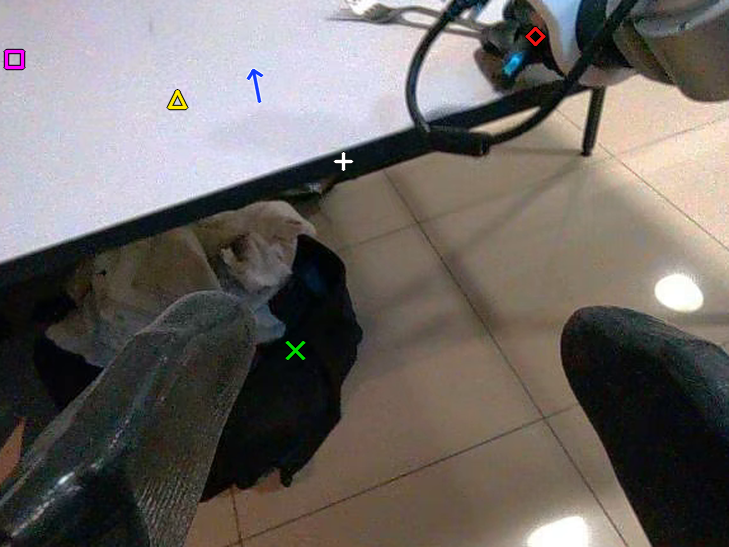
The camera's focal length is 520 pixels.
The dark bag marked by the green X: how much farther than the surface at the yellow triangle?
51.5 centimetres
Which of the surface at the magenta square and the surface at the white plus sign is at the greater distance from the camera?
The surface at the magenta square
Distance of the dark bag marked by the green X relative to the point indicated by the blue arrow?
57.3 centimetres
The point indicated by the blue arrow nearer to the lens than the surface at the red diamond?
No
